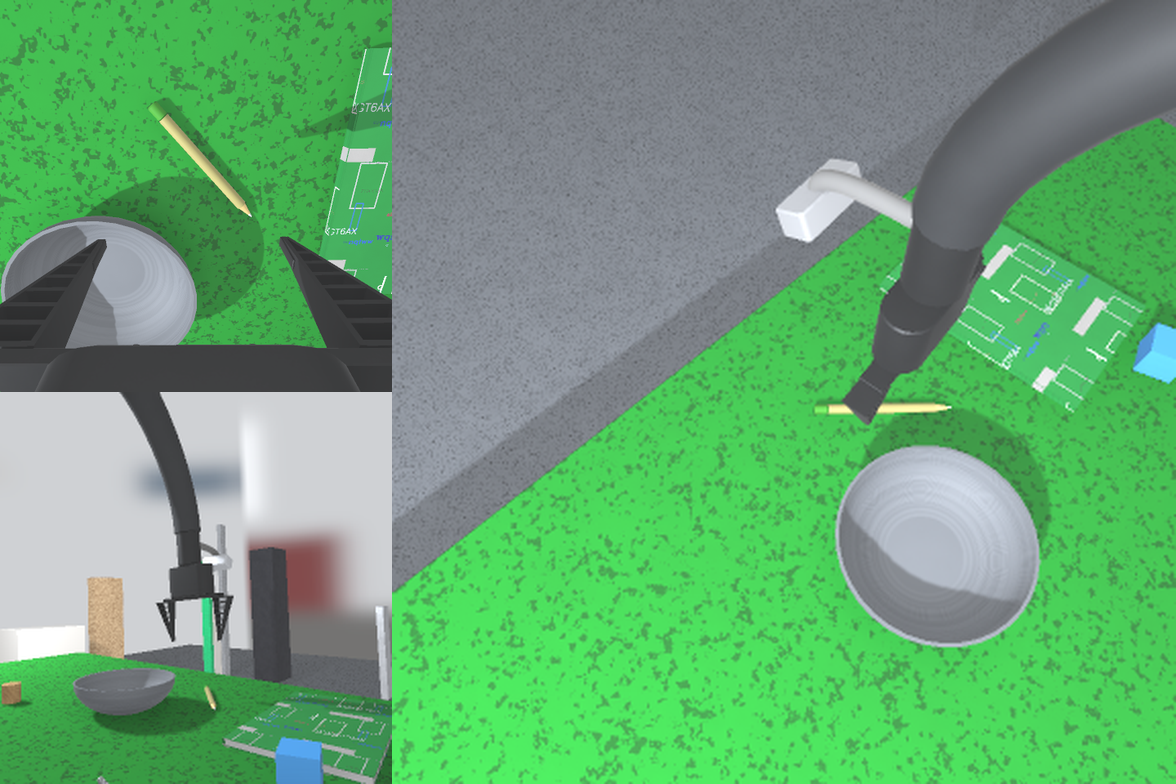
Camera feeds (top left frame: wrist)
Looking at this photo, is the pen at column 197, row 156 farther from the camera than the spot at pixel column 227, row 272? True or false?
false
Estimate the distance between the camera and the bowl at column 121, row 286. Roughly is fine. Write numbers in words.
thirty centimetres
Depth estimate for the spot at pixel column 176, row 52, please. Roughly is fine. Write numbers in words.
twenty-two centimetres
